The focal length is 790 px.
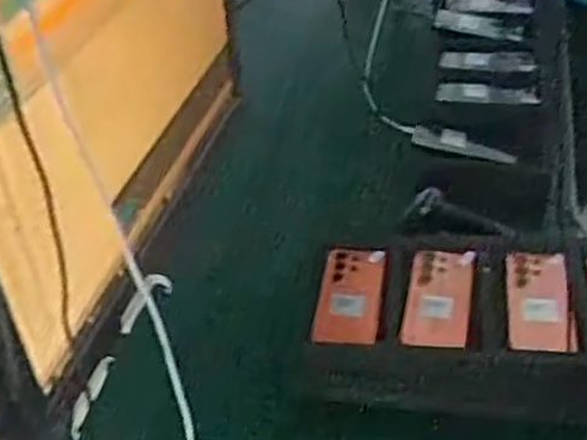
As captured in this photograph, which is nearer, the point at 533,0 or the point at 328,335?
the point at 328,335

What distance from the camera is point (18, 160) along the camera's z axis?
0.39 m

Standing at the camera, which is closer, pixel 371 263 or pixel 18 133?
pixel 18 133

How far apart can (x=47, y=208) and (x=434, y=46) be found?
0.93 meters

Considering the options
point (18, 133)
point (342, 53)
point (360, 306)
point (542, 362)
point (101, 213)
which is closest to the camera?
point (18, 133)

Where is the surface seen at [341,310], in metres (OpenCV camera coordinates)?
(0.059, 0.110, 0.963)

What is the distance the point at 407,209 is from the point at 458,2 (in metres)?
0.45

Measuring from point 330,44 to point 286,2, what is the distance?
0.23 metres

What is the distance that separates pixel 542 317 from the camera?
89.4 centimetres

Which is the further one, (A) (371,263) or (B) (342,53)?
(B) (342,53)

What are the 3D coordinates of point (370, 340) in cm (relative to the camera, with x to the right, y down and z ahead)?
(9.0, 14.1, 92.5)

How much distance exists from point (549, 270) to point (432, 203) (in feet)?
0.79

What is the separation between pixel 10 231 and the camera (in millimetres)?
395

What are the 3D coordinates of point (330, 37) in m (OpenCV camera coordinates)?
(0.061, -0.300, 1.286)

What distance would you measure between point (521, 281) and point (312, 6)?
49.4 centimetres

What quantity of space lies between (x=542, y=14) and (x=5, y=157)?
1080mm

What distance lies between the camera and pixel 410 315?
3.080 feet

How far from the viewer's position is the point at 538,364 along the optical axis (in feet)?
2.82

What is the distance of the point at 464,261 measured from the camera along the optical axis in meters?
0.96

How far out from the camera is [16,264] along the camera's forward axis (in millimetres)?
406

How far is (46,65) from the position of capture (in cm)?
40.4

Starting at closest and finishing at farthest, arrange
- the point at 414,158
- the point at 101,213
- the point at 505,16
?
the point at 101,213
the point at 414,158
the point at 505,16

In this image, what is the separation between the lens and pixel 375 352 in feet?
2.99
